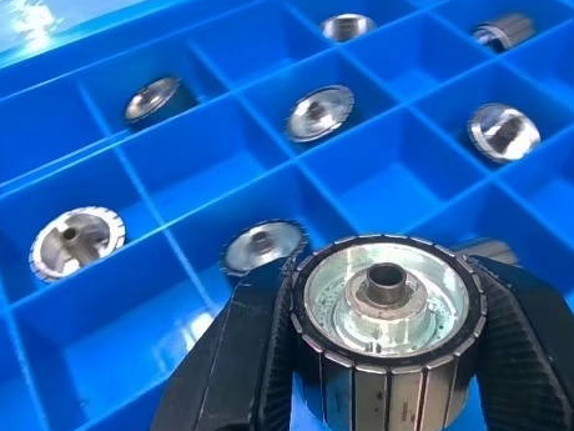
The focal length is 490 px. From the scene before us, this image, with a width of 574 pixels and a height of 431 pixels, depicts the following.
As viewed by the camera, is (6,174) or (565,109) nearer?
(565,109)

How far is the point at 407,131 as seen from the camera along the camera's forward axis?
0.22 m

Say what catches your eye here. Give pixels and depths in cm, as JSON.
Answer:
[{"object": "ribbed roller", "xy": [386, 336], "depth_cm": 7.9}]

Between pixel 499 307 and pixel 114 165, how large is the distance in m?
0.17

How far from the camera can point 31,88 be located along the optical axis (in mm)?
221

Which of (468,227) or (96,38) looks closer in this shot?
(468,227)

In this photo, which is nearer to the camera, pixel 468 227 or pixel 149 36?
pixel 468 227

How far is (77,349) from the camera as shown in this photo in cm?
19.0

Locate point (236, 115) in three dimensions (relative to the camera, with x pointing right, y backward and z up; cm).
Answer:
(-2.3, -22.8, 4.6)

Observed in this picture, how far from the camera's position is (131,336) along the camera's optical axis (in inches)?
7.57

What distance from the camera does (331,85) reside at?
23.0 centimetres

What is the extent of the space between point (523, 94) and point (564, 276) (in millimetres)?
94

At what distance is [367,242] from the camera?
0.319 ft

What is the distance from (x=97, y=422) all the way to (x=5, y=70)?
0.15 meters

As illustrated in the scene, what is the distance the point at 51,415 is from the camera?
147 mm

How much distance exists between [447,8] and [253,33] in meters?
0.10

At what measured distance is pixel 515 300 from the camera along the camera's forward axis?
2.93 inches

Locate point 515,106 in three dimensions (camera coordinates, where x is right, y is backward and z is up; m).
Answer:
(0.107, -0.222, 0.051)
